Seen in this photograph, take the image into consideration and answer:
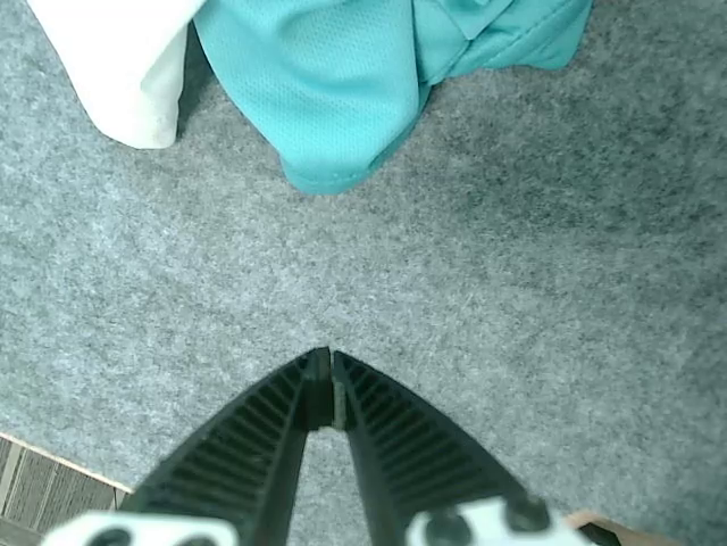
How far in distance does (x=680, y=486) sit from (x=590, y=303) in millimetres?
90

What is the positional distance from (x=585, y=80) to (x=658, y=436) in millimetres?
141

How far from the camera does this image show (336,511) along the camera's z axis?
23.2 cm

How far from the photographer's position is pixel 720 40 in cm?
16.8

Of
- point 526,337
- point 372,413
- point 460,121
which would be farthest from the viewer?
point 526,337

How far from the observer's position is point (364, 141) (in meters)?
0.158

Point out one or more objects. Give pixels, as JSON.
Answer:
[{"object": "teal mesh shirt", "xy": [341, 80]}]

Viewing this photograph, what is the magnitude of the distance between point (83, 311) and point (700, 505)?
10.58 inches

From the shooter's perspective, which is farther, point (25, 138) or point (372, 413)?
point (25, 138)

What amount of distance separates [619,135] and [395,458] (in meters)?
0.145

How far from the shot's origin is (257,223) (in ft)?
0.647

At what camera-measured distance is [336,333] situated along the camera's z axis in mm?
207

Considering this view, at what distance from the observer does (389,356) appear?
0.208 m

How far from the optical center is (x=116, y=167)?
195mm

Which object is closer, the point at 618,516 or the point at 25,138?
the point at 25,138

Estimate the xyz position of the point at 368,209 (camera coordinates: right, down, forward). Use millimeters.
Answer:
(3, -24, 192)

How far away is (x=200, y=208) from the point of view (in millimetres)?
197

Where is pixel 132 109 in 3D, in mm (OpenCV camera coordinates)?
(-71, -51, 160)
